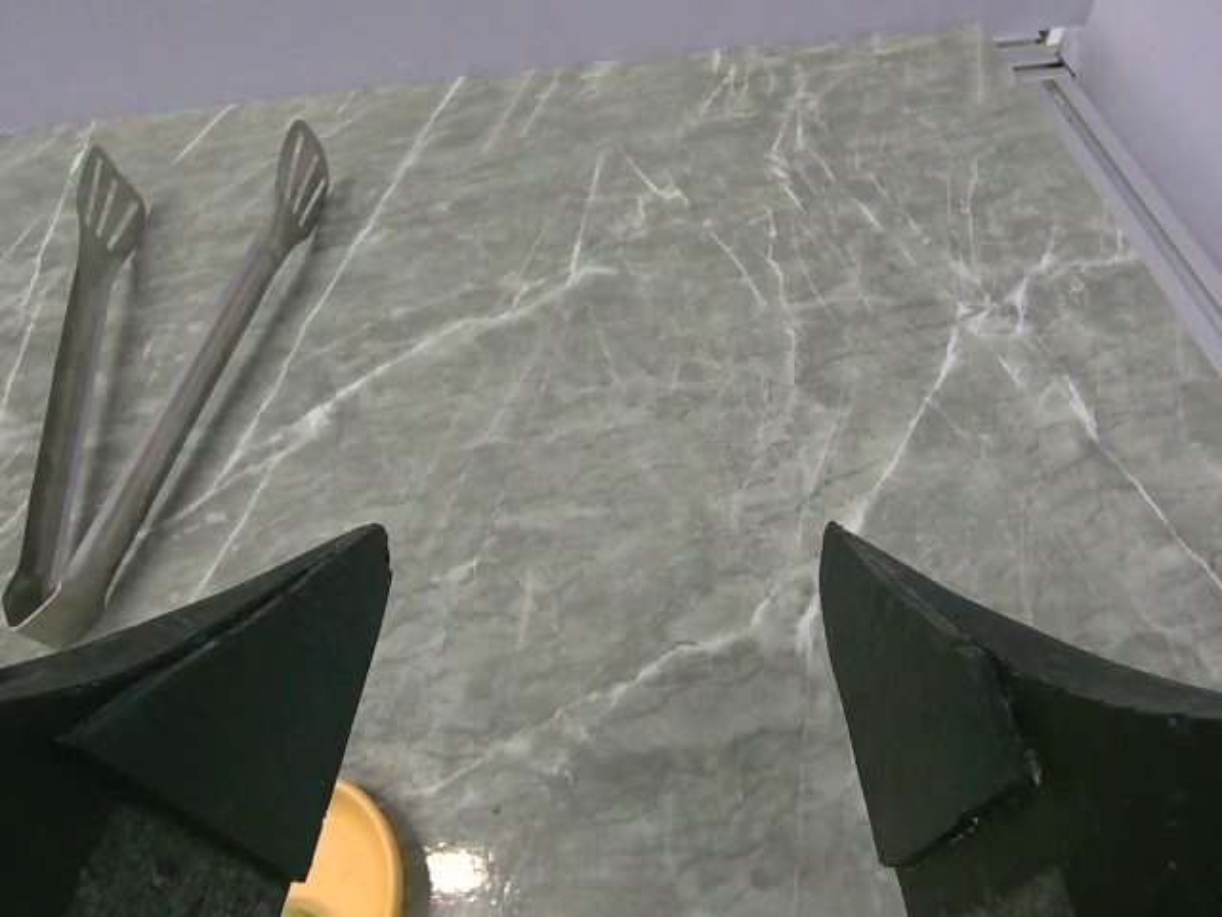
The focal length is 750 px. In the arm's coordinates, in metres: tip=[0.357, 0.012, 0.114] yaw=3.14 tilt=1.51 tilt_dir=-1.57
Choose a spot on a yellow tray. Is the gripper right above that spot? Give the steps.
Yellow tray: at (354, 879)
Going straight down, the gripper lands at: (646, 715)
Offset right in the image ≈ -0.083 m
Offset up in the image ≈ -0.047 m
Image right, in the arm's axes = (cos(yaw), sin(yaw)) = (cos(3.14), sin(3.14)) = (-1.000, 0.002)
Image up, in the arm's axes = (-sin(yaw), cos(yaw)) = (-0.002, -1.000)
Move = offset right × image right + offset up × image up = -0.083 × (-1.000, 0.002) + (-0.047) × (-0.002, -1.000) = (0.083, 0.047) m
New position = tip + move = (0.357, 0.012) + (0.083, 0.047) = (0.440, 0.059) m
Length of the move = √(0.083² + 0.047²) = 0.095 m
Lined up (within 0.02 m)? 0.095 ≥ 0.02, so no
